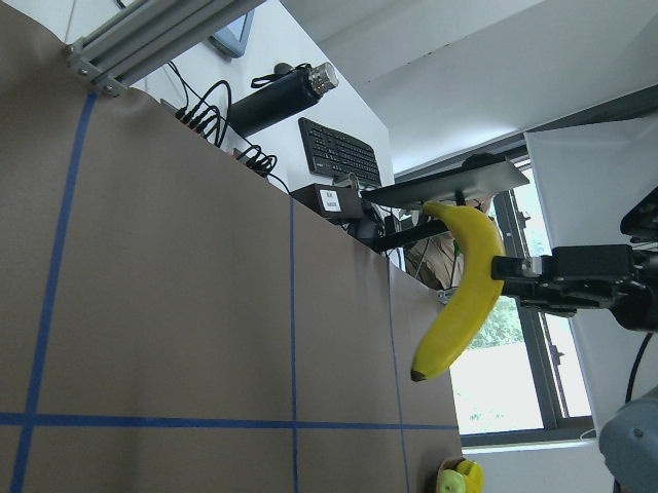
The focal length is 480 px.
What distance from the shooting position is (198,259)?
635 millimetres

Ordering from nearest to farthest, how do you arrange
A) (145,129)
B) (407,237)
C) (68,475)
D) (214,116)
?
(68,475) → (145,129) → (214,116) → (407,237)

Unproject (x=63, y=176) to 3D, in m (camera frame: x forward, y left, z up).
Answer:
(0.495, 0.276, 0.075)

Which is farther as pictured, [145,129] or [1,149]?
[145,129]

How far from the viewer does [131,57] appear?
52.3cm

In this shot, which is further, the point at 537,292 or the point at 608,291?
the point at 537,292

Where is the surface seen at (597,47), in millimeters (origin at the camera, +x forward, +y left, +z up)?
(2341, -1324, 991)

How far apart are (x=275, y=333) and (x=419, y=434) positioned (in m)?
0.570

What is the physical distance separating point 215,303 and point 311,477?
312 millimetres

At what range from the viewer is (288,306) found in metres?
0.786

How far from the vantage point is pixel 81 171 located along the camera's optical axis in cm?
51.5

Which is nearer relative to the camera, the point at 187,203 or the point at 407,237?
the point at 187,203

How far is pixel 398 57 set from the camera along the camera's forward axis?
234.5cm

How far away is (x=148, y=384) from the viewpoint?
0.520m

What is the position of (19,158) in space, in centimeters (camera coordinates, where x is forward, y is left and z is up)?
(45.9, 29.9, 8.7)

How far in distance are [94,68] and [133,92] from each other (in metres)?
0.074

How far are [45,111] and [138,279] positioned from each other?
0.201 m

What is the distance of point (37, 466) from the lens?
1.328 feet

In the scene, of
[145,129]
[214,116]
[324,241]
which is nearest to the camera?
[145,129]

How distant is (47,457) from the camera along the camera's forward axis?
1.358 feet

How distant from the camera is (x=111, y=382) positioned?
484 millimetres

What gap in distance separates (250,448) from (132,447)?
0.185m

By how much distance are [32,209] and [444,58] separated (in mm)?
2258
